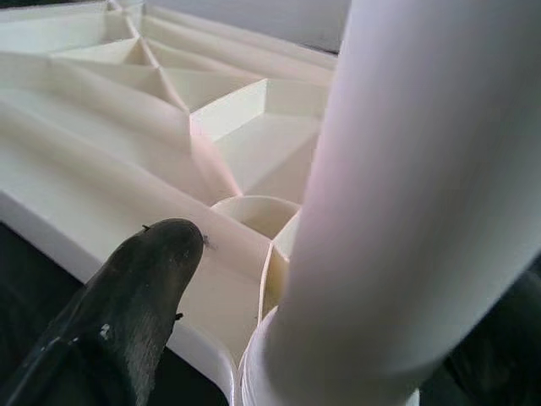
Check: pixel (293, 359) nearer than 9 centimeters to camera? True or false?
True.
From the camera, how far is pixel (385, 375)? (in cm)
The camera is 6.3 centimeters from pixel (385, 375).
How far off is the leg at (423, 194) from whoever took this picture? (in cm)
Roughly 4.7 centimeters.
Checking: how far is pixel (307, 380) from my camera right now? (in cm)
The camera is 6.8 centimeters from pixel (307, 380).
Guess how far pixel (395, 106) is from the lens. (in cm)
It's about 4.3 centimeters away.
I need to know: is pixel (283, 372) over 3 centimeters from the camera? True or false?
True.
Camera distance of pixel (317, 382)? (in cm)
About 6.7 centimeters.
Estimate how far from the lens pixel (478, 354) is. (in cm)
I'd estimate 6.2 centimeters.
